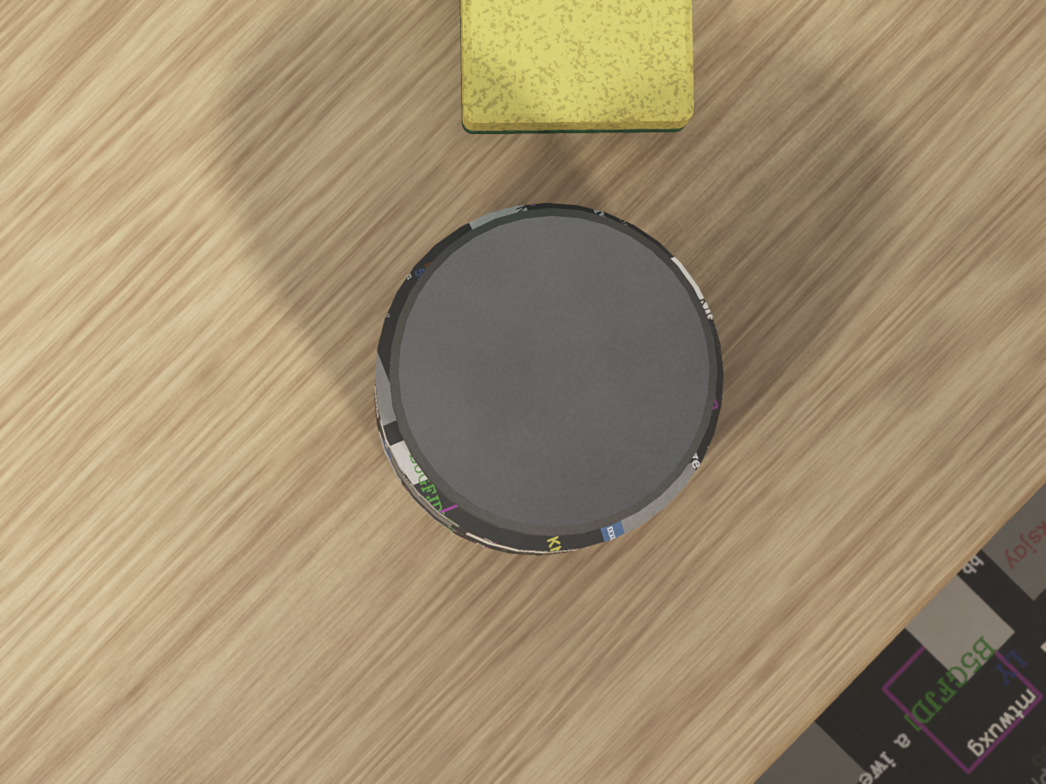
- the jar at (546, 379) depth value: 833 mm.
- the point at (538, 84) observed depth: 908 mm.
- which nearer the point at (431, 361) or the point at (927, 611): The point at (431, 361).
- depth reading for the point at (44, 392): 923 mm.
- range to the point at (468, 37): 909 mm.
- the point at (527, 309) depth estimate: 834 mm.
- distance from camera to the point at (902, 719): 1740 mm.
